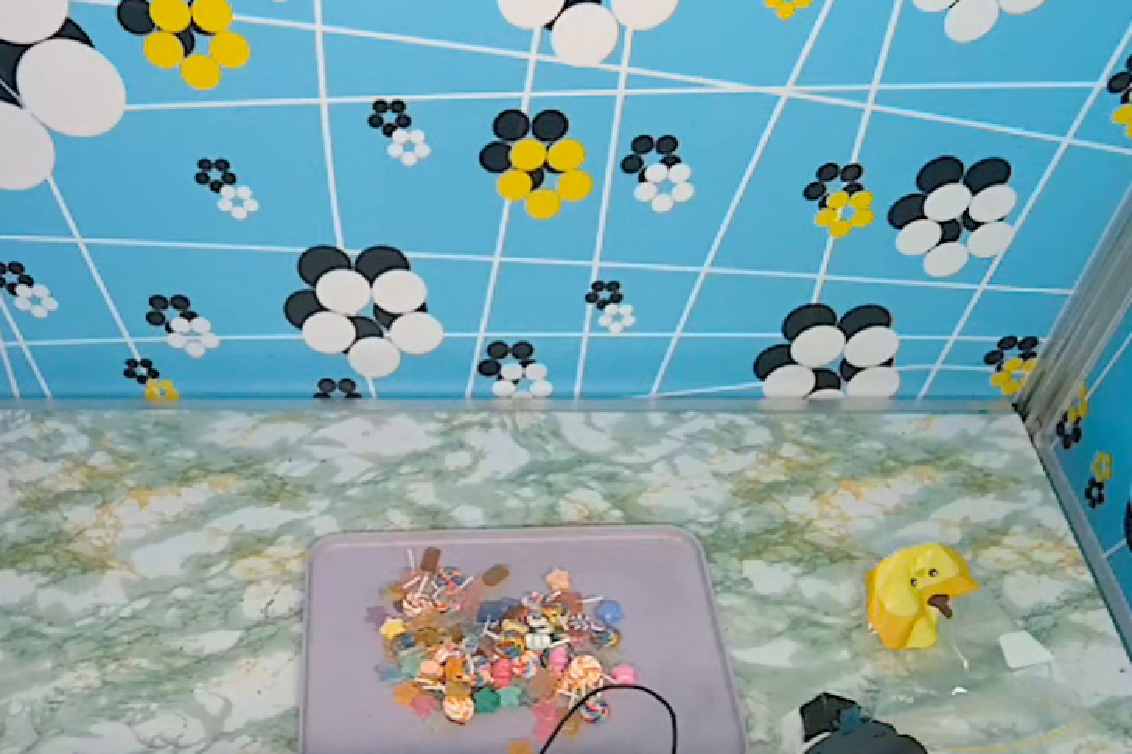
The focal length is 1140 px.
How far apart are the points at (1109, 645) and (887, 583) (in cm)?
21.8
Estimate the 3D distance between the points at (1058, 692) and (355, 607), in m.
0.601
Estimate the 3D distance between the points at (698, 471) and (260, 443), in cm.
45.6
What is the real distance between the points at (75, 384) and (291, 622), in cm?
41.4
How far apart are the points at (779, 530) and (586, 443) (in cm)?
21.7
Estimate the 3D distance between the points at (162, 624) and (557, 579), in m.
0.370
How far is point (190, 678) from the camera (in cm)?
102.2
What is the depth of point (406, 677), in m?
1.010
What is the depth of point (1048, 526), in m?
1.124
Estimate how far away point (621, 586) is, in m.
1.073
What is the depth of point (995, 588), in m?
1.075
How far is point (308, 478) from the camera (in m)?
1.173
